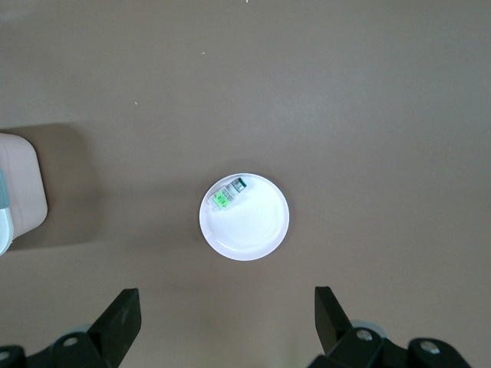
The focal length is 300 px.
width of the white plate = 7.3 inches
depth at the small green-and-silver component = 23.4 inches
